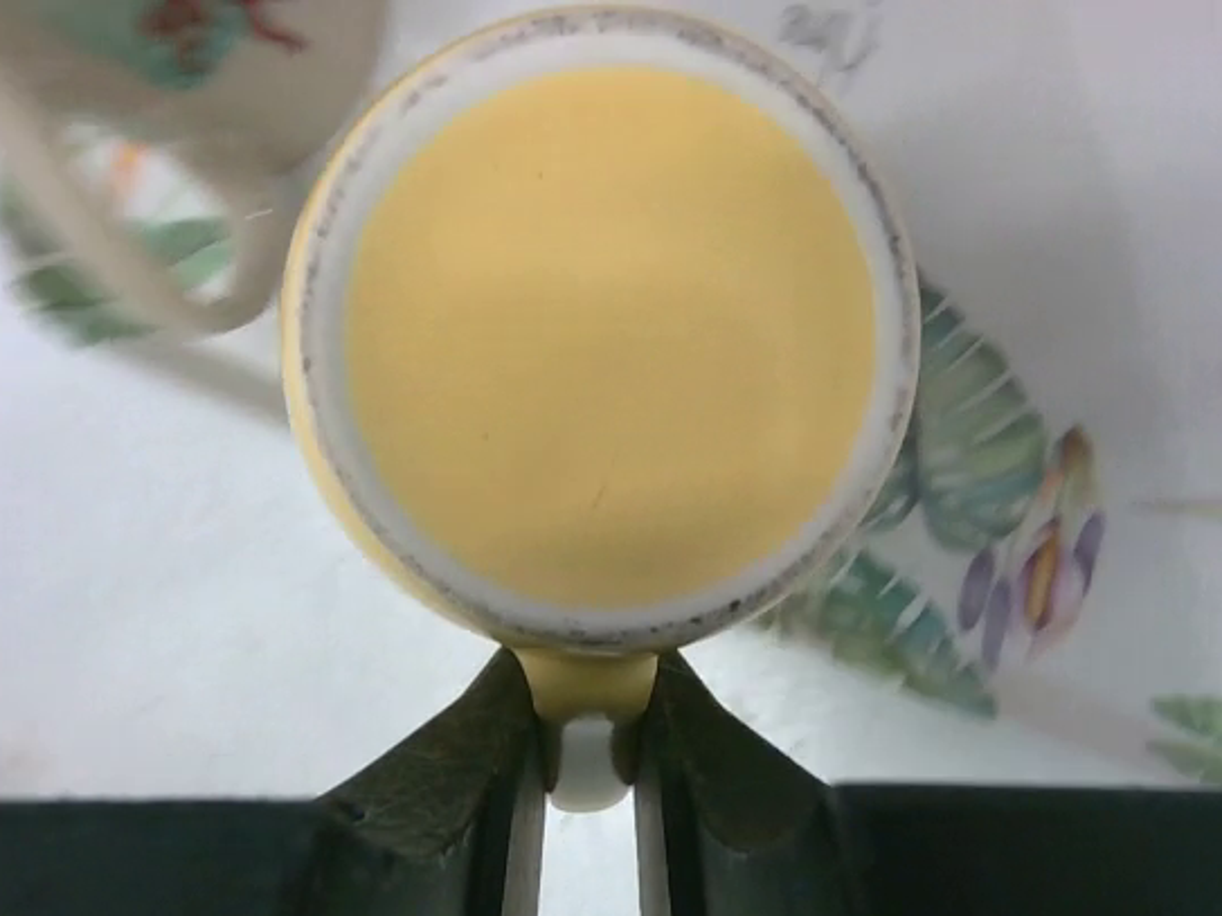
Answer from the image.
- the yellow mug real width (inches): 2.3
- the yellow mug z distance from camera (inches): 3.1
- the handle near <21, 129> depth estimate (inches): 6.3
